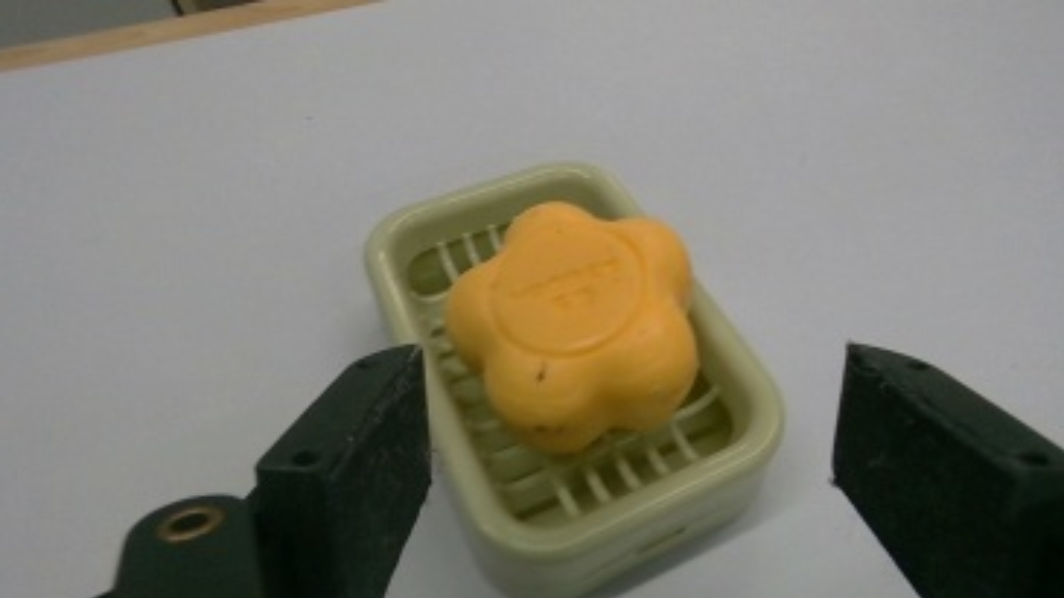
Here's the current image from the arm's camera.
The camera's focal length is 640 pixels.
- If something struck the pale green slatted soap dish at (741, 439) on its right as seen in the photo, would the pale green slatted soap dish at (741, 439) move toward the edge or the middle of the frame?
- The middle.
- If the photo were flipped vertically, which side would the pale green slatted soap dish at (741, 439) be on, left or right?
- Right.
